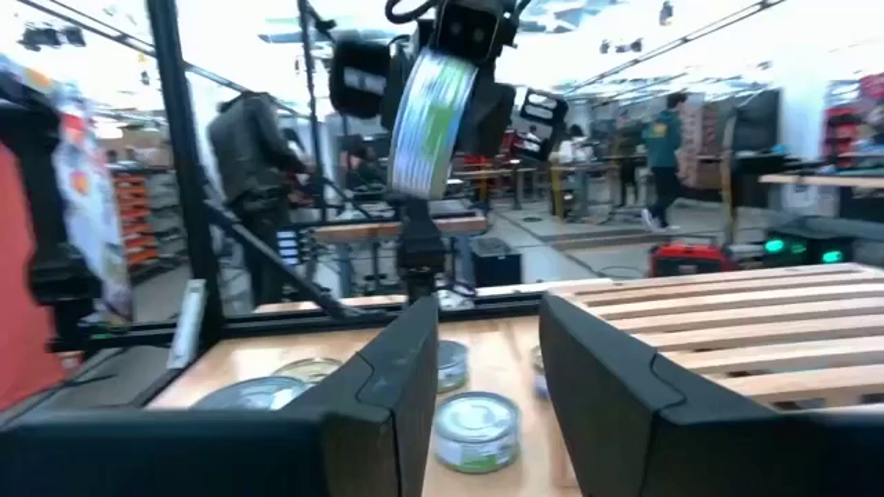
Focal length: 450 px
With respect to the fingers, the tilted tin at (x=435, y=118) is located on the left.
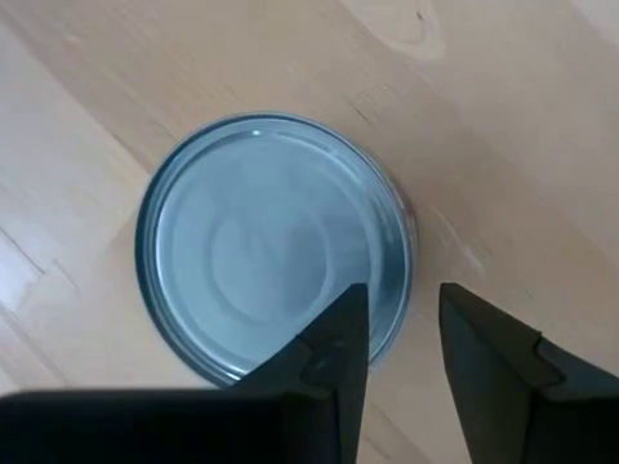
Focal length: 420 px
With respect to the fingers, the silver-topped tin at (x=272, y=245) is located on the left.
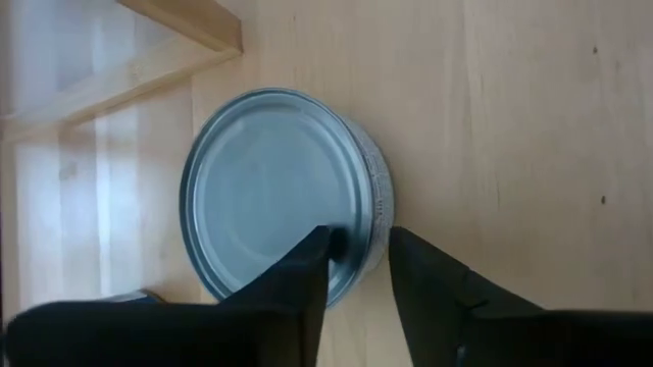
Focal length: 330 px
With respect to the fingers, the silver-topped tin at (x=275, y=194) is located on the left.
